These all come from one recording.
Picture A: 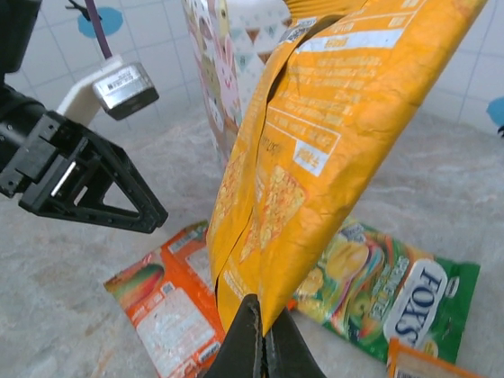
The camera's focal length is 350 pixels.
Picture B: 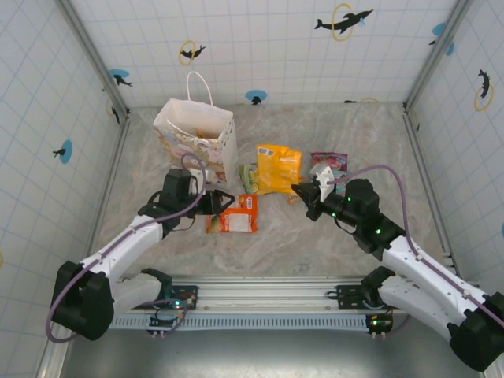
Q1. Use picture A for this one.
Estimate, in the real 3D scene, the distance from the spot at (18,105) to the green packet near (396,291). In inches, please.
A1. 13.9 in

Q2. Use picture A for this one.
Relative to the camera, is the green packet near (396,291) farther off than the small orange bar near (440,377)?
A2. yes

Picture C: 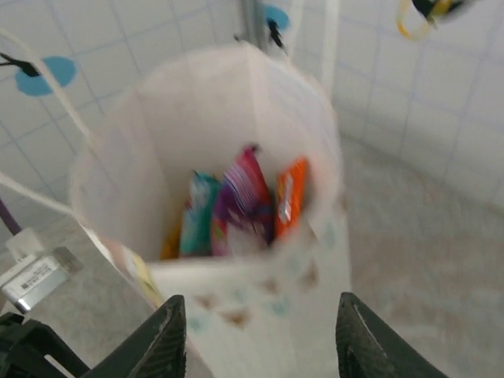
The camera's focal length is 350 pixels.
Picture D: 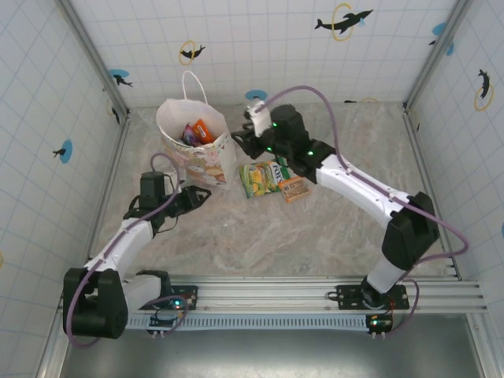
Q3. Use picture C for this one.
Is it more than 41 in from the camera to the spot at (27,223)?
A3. no

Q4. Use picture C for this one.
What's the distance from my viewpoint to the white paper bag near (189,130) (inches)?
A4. 13.4 in

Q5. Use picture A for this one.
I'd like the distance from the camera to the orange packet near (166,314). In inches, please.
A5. 13.2 in

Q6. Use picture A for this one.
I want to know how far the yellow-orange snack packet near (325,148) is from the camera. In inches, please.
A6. 2.9 in

